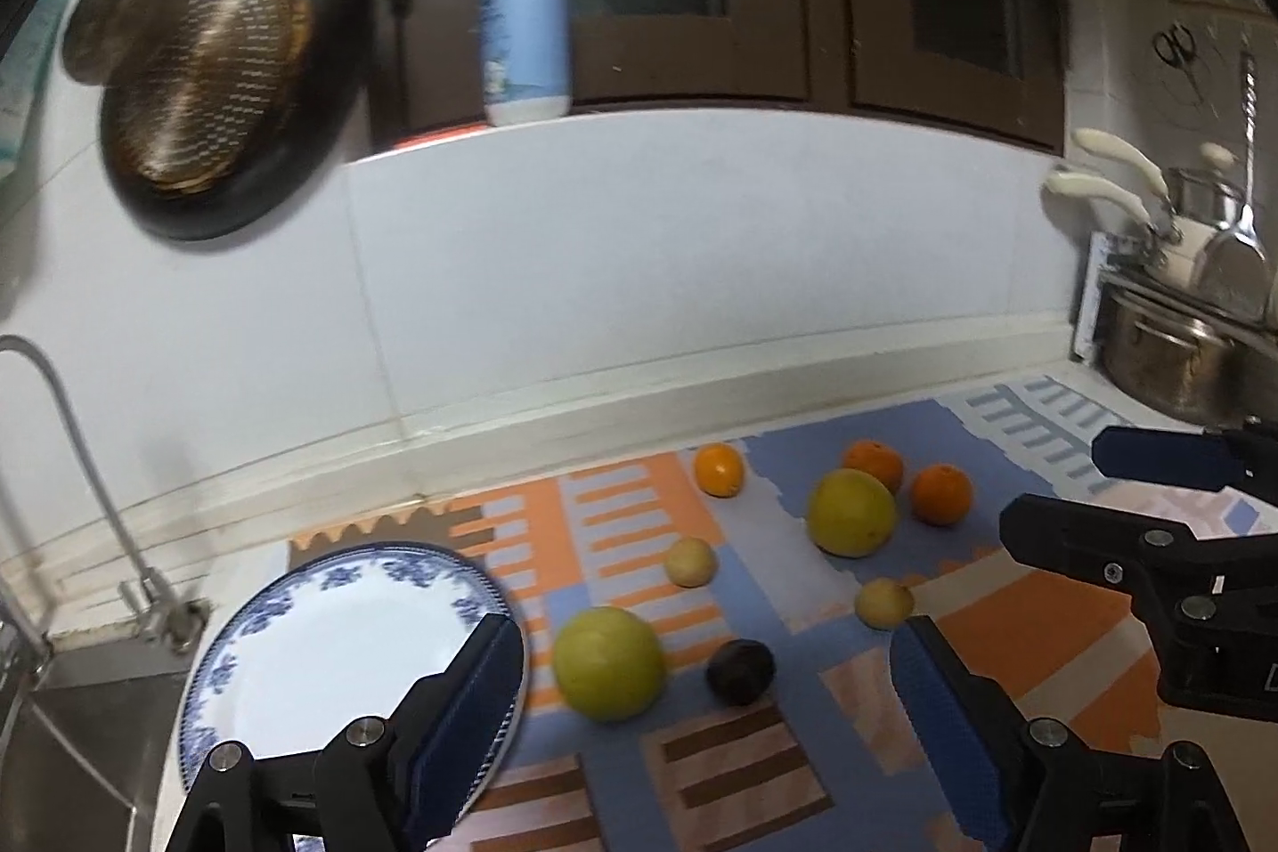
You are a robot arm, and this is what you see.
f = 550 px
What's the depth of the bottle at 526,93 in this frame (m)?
0.279

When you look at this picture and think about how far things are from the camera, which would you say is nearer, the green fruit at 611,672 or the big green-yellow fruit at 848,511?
green fruit

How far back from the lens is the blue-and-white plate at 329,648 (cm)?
24.2

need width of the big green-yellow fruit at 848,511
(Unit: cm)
4.8

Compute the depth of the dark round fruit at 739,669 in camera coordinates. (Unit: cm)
21.6

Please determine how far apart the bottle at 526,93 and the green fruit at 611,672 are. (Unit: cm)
34.4

